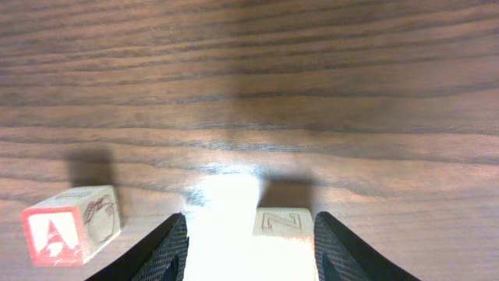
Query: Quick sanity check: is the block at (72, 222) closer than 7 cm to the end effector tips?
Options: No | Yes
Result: No
